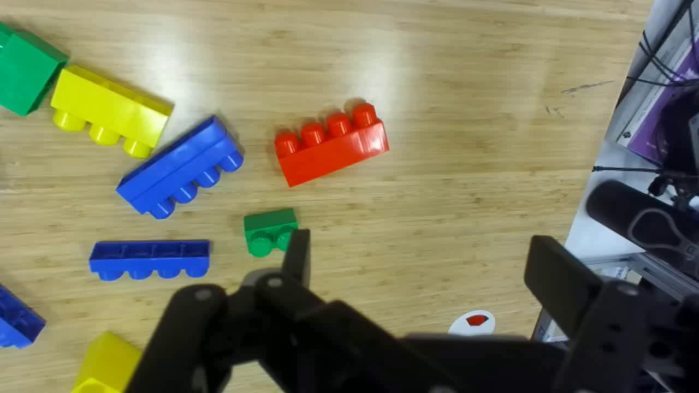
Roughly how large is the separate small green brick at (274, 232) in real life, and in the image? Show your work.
Physical size ≈ 6.2 cm
Edge pixels: (245, 238), (297, 229)
Apparent size = √((297 − 245)² + (238 − 229)²) = 53 px
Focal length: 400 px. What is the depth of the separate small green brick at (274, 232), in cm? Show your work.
Distance = focal length × physical size / apparent size = 400 × 6.2 / 53 = 46.8 cm
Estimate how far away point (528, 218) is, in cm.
64.5
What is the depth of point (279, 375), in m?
0.110
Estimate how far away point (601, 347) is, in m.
0.085
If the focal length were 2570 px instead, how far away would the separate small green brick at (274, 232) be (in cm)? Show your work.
Distance = focal length × physical size / apparent size = 2570 × 6.2 / 53 = 300.6 cm
